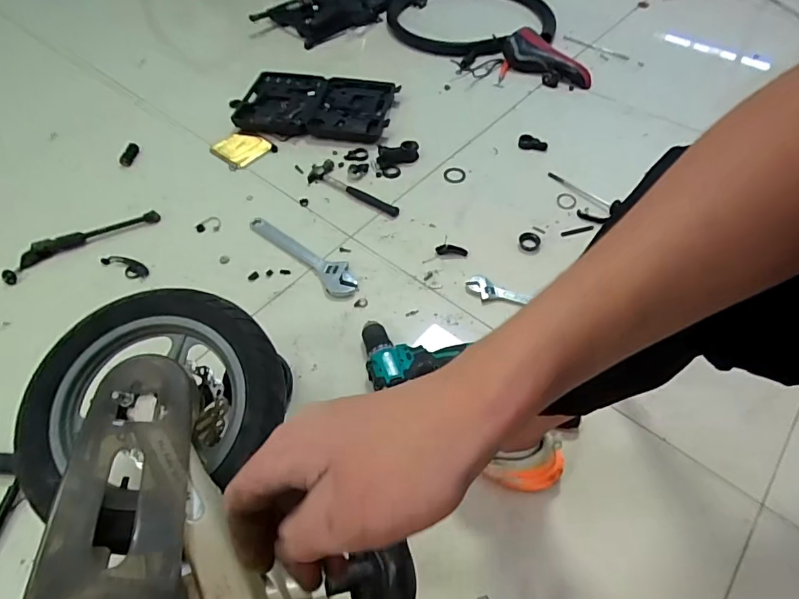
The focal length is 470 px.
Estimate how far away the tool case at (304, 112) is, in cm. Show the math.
Edge pixels: (230, 104), (389, 118)
True span across the view ≈ 40.4 cm
Span in the image = √((389 − 230)² + (118 − 104)²) = 160 px
Distance from the camera = focal length × true span / span in the image = 470 × 40.4 / 160 = 118.7 cm
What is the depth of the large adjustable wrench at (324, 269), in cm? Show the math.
Edge pixels: (258, 218), (351, 295)
True span across the view ≈ 23.8 cm
Span in the image = √((351 − 258)² + (295 − 218)²) = 121 px
Distance from the camera = focal length × true span / span in the image = 470 × 23.8 / 121 = 92.4 cm
